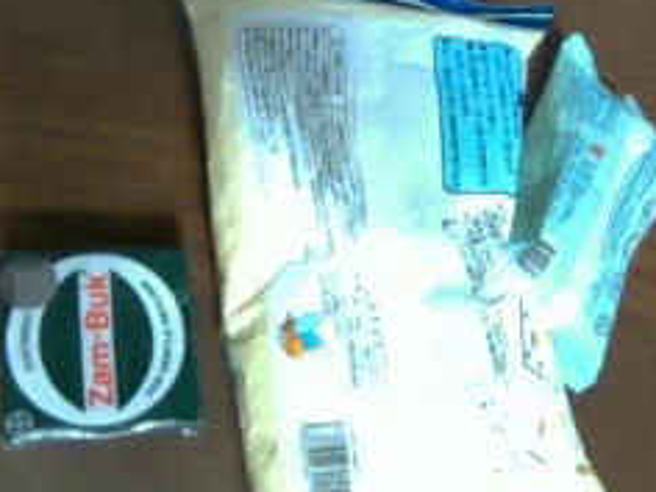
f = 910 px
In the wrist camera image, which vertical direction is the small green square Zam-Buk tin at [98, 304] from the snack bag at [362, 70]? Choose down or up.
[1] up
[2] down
2
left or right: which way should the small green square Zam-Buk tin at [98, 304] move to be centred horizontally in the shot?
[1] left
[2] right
2
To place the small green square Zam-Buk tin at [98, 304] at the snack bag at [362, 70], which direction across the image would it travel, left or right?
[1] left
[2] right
2
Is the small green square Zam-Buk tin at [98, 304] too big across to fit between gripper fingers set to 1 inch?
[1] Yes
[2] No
1
